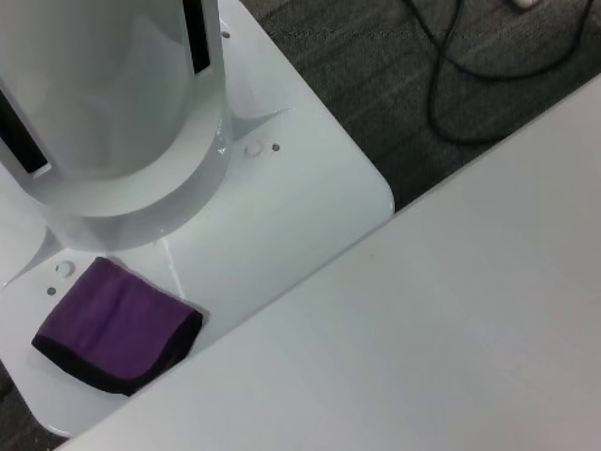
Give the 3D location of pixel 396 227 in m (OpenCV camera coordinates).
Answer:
(0.028, 0.001, 0.228)

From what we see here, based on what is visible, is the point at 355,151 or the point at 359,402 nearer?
the point at 359,402

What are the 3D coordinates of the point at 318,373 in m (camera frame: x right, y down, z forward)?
(0.005, 0.040, 0.214)

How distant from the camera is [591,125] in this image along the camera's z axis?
0.24 metres

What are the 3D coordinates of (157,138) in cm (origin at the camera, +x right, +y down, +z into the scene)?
(-11.6, -7.0, 63.5)

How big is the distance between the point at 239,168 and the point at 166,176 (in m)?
0.12

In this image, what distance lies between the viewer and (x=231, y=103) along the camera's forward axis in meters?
0.80

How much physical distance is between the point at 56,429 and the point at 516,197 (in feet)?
1.87

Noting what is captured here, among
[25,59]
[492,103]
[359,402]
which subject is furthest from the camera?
[492,103]

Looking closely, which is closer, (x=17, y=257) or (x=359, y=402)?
(x=359, y=402)

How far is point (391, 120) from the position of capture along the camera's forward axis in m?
1.09

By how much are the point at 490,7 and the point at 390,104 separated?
0.22 m

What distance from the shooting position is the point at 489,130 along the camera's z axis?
109.0 cm

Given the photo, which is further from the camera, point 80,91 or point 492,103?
point 492,103

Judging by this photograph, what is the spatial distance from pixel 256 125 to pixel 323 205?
0.11 m

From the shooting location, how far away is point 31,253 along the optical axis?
0.73m

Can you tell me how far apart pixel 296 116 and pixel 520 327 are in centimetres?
60.0

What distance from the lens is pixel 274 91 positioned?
2.647 ft

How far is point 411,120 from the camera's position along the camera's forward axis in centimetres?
108.9

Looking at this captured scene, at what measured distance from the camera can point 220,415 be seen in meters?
0.21

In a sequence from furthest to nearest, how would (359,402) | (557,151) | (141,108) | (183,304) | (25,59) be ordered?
(183,304) > (141,108) > (25,59) > (557,151) > (359,402)

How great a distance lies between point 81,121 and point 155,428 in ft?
1.28

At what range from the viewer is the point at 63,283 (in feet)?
2.38
